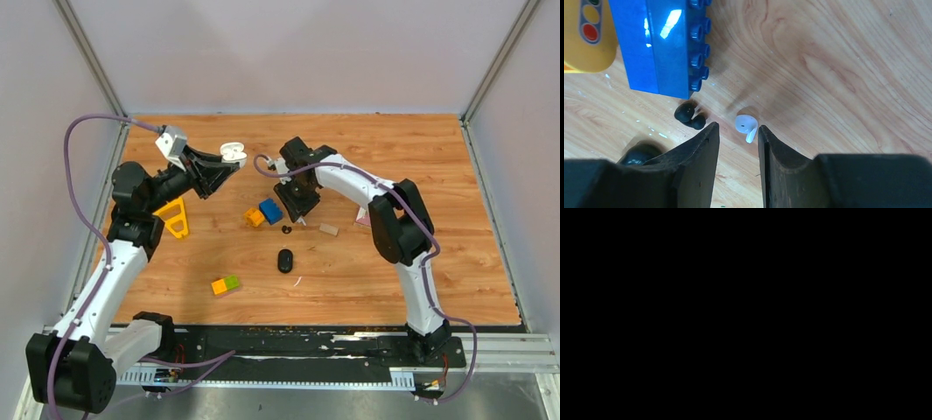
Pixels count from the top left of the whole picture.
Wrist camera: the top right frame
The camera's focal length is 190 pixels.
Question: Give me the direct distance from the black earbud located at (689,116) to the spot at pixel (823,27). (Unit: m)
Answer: Looks like 0.113 metres.

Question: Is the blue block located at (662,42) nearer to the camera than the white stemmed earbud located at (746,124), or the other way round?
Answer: Looks like the blue block.

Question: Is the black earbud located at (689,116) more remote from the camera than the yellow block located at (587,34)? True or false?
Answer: true

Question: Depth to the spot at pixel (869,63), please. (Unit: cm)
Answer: Depth: 12.1 centimetres.

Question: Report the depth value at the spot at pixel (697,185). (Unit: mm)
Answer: That's 81 millimetres.

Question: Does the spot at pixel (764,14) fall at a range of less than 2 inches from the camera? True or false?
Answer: false

